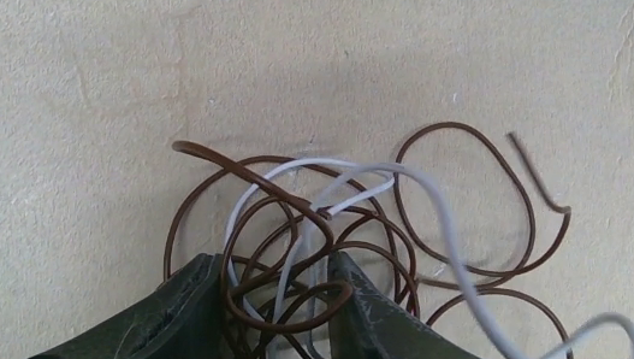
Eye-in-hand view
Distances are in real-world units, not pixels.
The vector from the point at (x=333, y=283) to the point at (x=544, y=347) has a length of 0.11 m.
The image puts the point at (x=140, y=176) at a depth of 0.15 m.
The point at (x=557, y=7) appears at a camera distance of 0.19 m.
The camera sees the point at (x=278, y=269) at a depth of 0.16 m.
